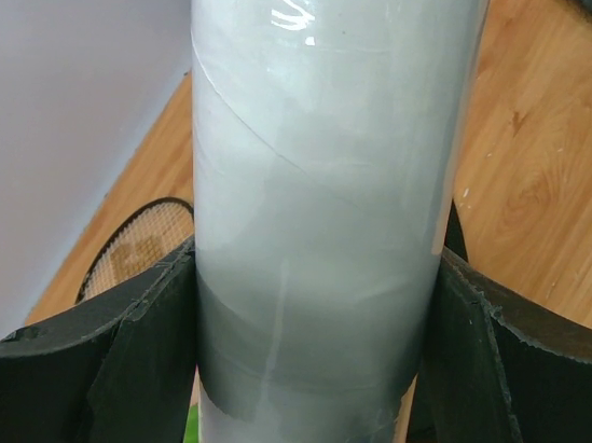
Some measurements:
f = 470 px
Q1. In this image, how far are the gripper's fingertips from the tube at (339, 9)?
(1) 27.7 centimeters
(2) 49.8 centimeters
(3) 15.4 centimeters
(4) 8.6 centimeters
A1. (4)

